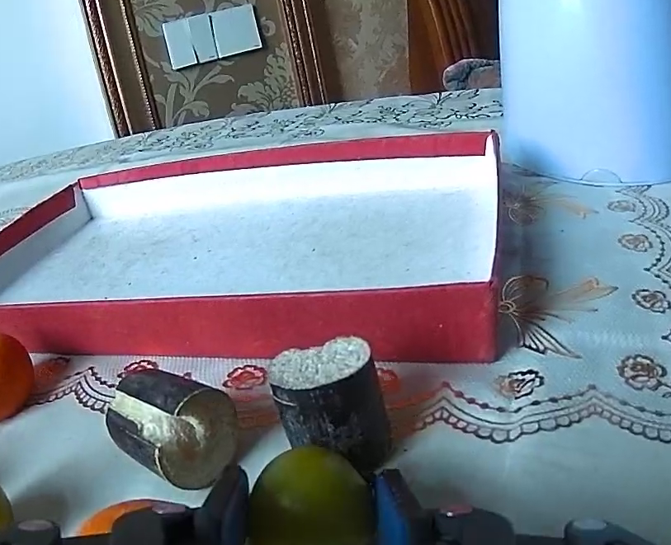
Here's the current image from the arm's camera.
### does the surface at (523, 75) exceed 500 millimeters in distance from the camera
No.

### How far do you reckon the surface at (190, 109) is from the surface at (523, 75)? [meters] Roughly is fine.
0.81 meters.

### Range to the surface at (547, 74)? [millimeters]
364 millimeters.

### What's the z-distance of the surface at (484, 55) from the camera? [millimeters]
1221 millimeters.

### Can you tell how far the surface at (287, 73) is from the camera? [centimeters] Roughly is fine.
114 centimeters.

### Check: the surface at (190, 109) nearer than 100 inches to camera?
Yes.

